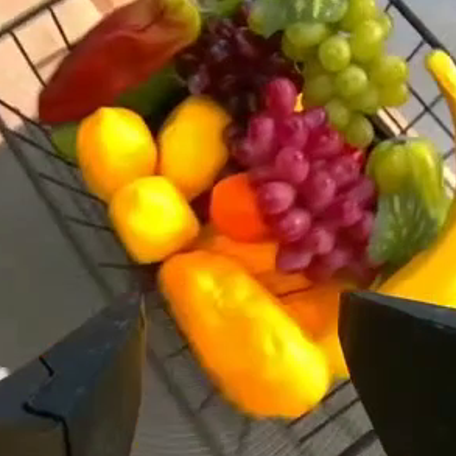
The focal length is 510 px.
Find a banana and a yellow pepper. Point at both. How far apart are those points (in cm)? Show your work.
Banana: at (445, 277), depth ≈ 25.6 cm
Yellow pepper: at (262, 361), depth ≈ 26.0 cm
Offset in the image plane ≈ 10.3 cm
Depth offset = 26.0 - 25.6 = 0.4 cm
Straight-line distance = sqrt(offset in the image plane^2 + depth offset^2) = sqrt(10.3^2 + 0.4^2) = 10.3 cm
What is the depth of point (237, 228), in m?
0.29
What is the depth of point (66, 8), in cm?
42.7
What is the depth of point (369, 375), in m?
0.09
